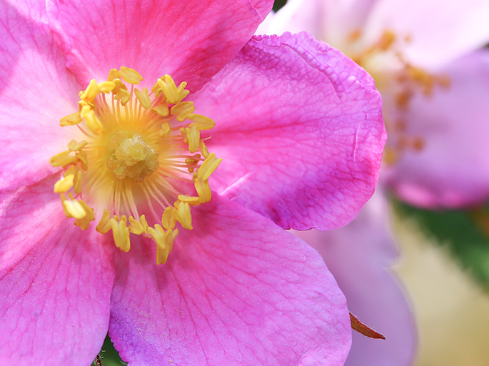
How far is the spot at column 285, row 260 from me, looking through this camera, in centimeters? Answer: 9.5 centimeters
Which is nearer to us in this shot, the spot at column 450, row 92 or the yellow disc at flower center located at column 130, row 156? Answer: the yellow disc at flower center located at column 130, row 156
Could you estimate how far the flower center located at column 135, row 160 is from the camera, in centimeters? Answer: 10.2 centimeters
